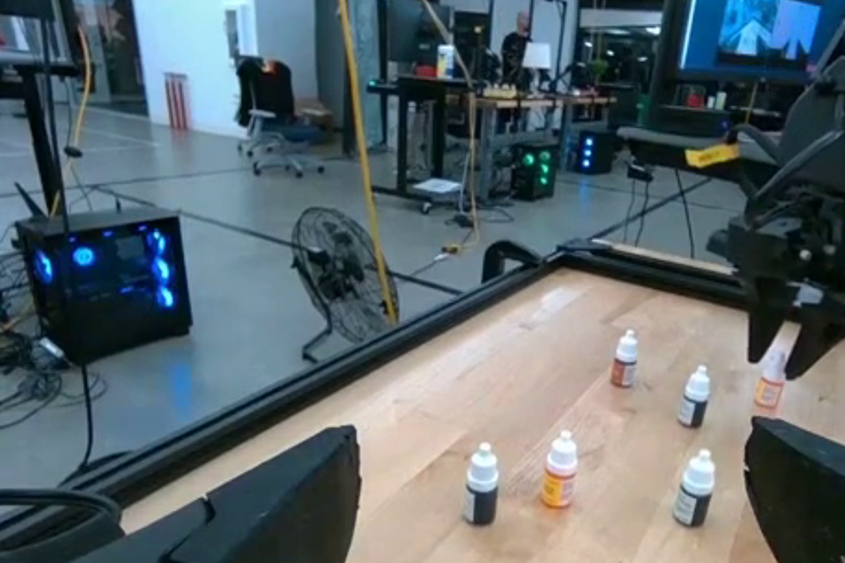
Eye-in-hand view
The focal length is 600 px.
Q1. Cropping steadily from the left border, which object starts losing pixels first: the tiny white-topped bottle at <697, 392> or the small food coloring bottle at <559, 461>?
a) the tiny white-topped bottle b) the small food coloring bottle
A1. b

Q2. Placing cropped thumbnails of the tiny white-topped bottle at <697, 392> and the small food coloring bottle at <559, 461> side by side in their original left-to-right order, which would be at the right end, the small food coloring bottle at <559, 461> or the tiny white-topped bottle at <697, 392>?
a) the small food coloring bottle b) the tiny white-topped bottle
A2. b

